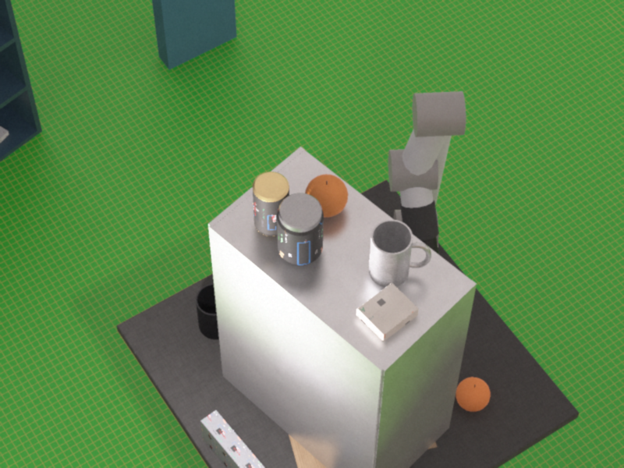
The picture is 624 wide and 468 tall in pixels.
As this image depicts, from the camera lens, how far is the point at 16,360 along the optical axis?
4266 mm

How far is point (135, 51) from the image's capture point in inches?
192.38

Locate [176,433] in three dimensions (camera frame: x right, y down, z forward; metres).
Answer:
(-0.374, 0.551, 4.146)

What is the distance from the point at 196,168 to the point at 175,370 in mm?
1433

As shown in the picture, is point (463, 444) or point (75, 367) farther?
point (75, 367)

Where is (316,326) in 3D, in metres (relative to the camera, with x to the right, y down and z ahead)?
(0.008, 0.167, 2.712)

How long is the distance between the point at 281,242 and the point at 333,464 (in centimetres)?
63.8

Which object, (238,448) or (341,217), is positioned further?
(238,448)

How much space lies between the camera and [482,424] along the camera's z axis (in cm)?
322.9

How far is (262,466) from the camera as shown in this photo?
3076 millimetres

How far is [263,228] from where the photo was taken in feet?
9.029

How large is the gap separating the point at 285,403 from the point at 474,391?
41.3 centimetres

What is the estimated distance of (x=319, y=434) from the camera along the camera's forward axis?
307.2 cm

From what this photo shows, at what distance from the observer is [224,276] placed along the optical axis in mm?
2891

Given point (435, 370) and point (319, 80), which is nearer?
point (435, 370)

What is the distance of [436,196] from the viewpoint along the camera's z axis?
3.194m

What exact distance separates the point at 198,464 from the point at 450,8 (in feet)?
5.978
